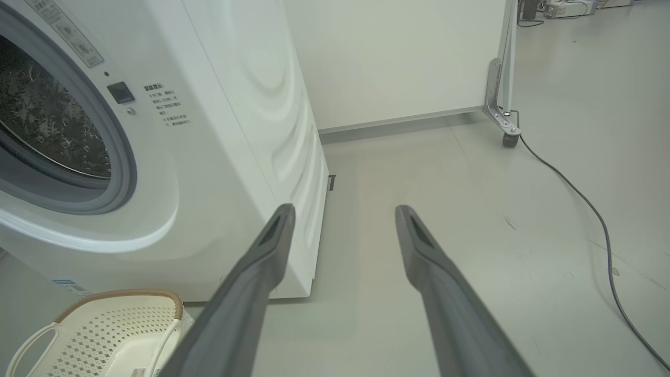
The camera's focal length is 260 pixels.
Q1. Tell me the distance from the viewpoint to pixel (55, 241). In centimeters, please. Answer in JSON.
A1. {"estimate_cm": 45.0}

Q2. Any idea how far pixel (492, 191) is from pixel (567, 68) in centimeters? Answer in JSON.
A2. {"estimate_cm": 104.3}

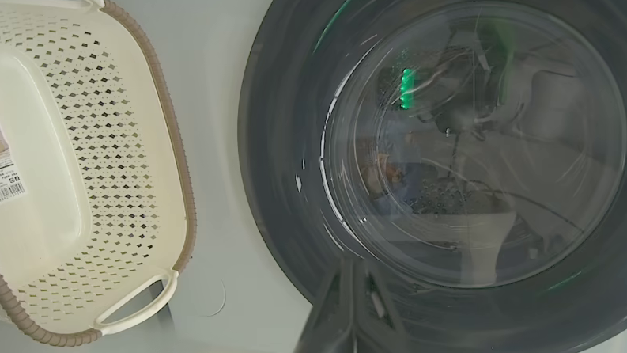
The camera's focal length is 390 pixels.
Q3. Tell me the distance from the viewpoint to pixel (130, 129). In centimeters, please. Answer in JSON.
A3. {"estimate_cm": 45.6}

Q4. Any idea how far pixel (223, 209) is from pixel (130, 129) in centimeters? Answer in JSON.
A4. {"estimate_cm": 13.8}

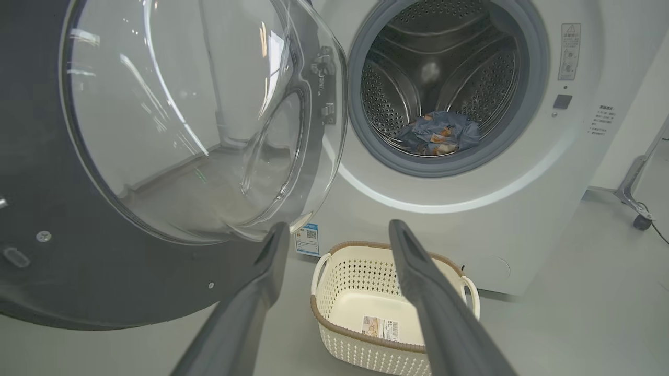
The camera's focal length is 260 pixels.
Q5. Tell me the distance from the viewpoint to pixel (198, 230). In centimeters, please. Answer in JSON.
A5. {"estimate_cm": 25.0}

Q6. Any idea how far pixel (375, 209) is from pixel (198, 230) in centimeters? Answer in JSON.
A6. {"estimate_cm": 38.5}

